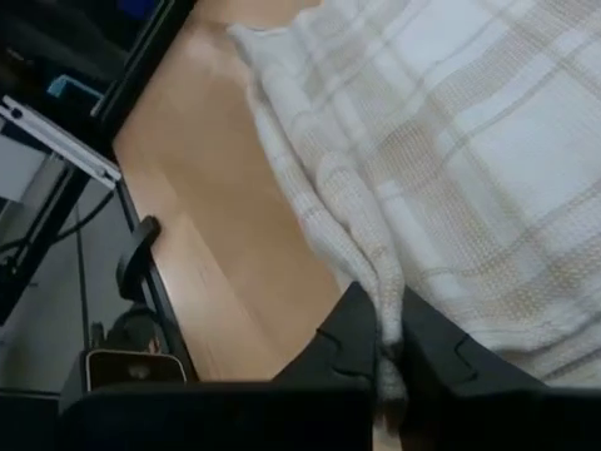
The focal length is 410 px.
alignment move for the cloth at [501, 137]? 3.9 cm to the right and 3.8 cm up should do it.
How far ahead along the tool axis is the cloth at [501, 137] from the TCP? Around 3.4 cm to go.
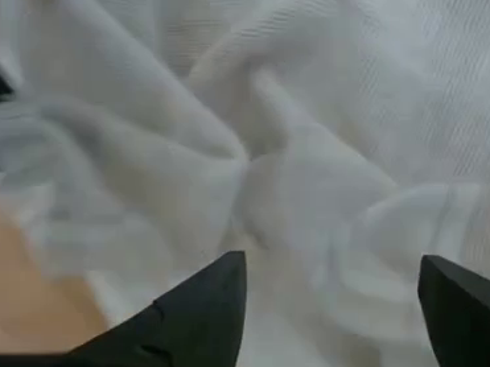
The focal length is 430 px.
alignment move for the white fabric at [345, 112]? 0.9 cm to the right and 2.6 cm up should do it.
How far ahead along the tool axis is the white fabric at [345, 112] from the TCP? Around 7.6 cm to go.
